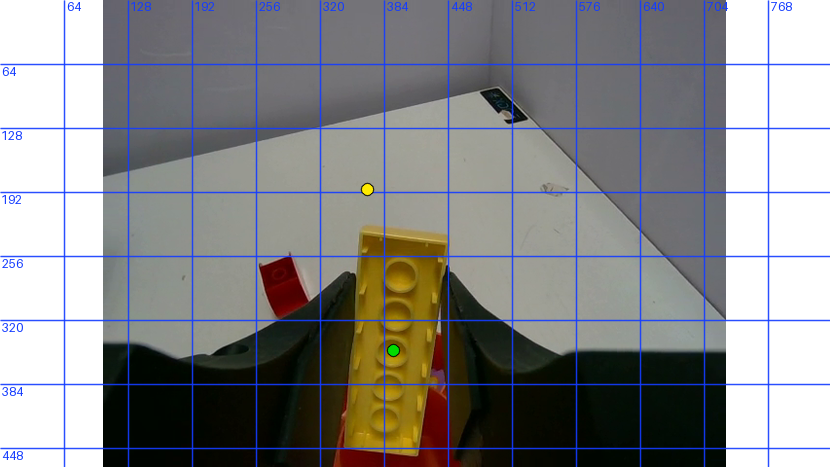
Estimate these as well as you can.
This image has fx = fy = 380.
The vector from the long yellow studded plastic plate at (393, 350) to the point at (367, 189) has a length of fifteen inches.
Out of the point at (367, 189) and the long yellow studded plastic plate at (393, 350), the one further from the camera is the point at (367, 189).
